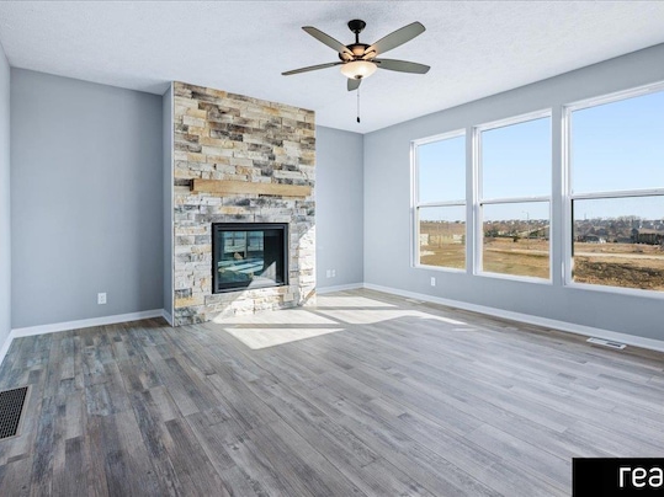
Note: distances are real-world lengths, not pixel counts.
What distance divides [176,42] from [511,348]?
14.1ft

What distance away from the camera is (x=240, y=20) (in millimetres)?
3067

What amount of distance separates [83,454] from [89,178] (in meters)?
3.46

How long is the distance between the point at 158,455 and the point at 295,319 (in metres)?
2.86

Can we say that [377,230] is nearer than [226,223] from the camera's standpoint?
No

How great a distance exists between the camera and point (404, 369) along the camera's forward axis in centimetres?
309

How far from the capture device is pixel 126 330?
13.9 ft

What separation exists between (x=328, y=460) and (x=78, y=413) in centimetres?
169

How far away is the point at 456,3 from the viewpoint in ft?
9.37

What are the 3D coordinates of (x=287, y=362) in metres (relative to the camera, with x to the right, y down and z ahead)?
(-0.39, 1.00, 3.25)

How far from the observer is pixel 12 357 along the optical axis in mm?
3383

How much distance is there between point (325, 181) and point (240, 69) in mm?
2779

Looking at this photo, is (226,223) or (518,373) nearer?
(518,373)

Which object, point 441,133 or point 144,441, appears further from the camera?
point 441,133

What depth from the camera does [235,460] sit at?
1.90 m

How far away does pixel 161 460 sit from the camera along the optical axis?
74.5 inches

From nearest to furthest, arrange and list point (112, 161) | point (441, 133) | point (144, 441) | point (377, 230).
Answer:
point (144, 441) < point (112, 161) < point (441, 133) < point (377, 230)

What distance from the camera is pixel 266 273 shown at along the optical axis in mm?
5242

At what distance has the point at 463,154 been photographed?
5391 mm

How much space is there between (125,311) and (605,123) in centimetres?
594

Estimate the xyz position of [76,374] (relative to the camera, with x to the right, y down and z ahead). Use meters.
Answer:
(-2.08, 1.03, 3.00)

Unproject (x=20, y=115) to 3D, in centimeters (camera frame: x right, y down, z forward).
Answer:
(-336, -144, 397)

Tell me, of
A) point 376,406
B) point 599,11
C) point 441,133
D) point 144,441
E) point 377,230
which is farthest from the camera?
point 377,230
